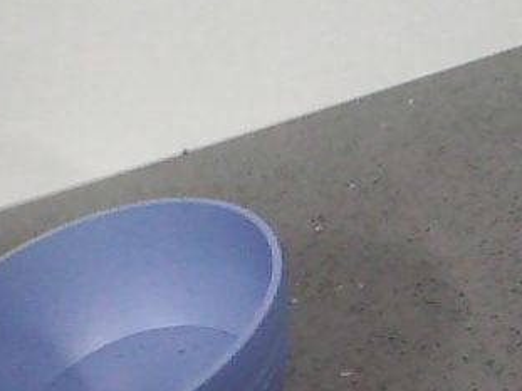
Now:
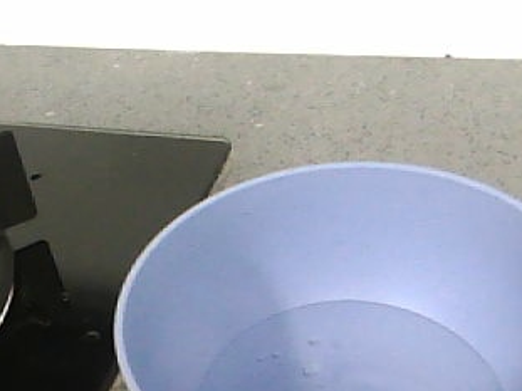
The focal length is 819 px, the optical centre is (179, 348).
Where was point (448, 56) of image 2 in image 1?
[185, 151]
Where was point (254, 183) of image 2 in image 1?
[5, 258]
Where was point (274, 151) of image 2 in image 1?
hidden
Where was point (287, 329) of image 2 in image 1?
[77, 375]
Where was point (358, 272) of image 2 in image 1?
[118, 306]
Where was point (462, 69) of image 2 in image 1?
[198, 157]
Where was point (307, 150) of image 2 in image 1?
hidden
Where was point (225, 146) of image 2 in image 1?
hidden
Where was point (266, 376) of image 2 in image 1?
out of view
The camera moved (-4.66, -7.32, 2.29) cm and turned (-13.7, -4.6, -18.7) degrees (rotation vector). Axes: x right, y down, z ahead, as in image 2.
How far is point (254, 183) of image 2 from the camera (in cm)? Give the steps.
In image 1: (5, 258)
Lens distortion: small
Corrected for the turn = (5, 258) rotated by (13.7, 4.6, 18.7) degrees = (136, 12)
Parallax in y = 12 - 183 = -171 px
Pixels from centre = 12 - 348 = -336 px
Depth = (focal length * move down - pixels from centre * move ahead) / parallax = (819 * (-7.32) - (-336) * 2.29) / (-171) = (-5995.08 - (-769.44)) / (-171) = -5225.64 / (-171) = 30.6 cm
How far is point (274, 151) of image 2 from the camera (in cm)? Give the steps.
In image 1: hidden, so can't triangulate
Estimated depth: about 44.6 cm
